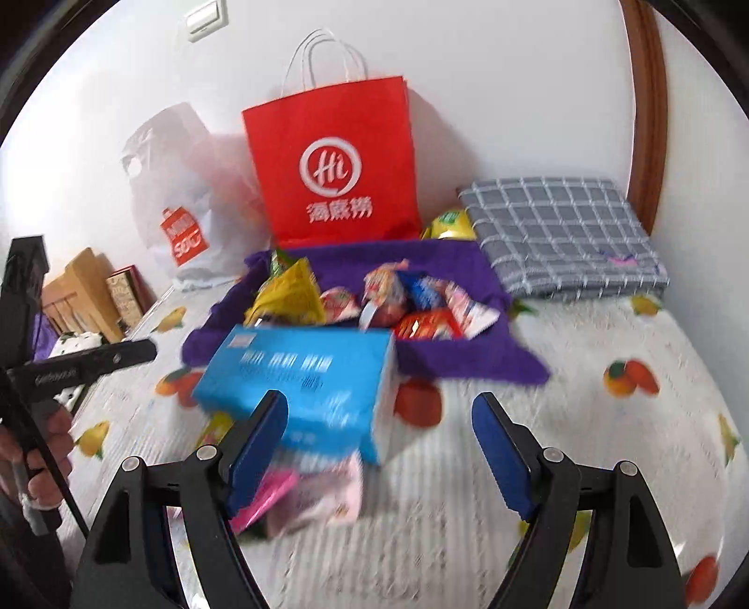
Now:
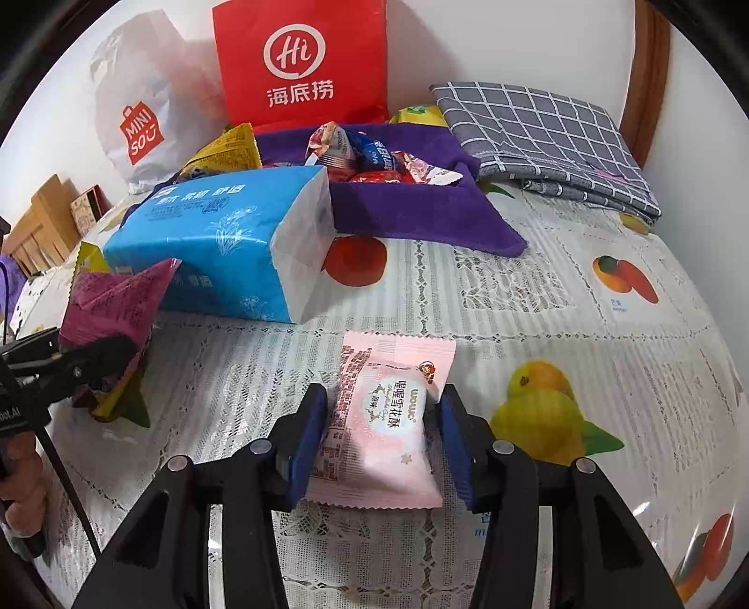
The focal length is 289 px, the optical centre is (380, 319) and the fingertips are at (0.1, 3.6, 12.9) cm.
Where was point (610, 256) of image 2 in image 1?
[619, 361]
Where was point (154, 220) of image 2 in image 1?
[247, 381]
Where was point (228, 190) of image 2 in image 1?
[317, 363]
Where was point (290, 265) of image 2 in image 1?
[380, 430]
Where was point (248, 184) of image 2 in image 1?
[334, 357]
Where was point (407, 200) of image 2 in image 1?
[456, 353]
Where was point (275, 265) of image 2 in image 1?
[372, 437]
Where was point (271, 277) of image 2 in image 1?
[369, 442]
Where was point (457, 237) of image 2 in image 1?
[495, 376]
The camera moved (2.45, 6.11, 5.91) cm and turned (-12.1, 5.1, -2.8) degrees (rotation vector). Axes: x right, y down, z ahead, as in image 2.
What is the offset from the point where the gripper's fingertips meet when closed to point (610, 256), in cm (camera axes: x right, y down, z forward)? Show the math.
Same point in image 1: (619, 361)
Lens distortion: too large to triangulate
Depth ≈ 19.4 cm
Right of the camera ≈ 20.8 cm
Down from the camera ≈ -5.6 cm
Offset = (right, down, depth) - fingertips = (20.8, -5.6, 19.4) - (0.1, 3.6, 12.9) = (20.7, -9.2, 6.5) cm
Between the fingers? no
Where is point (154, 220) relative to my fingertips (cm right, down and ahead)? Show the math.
Same point in image 1: (247, 381)
Lens distortion: too large to triangulate
Depth ≈ 13.0 cm
Right of the camera ≈ -14.0 cm
Down from the camera ≈ -6.1 cm
Offset = (right, down, depth) - fingertips = (-14.0, -6.1, 13.0) - (0.1, 3.6, 12.9) = (-14.1, -9.7, 0.1) cm
Between the fingers? no
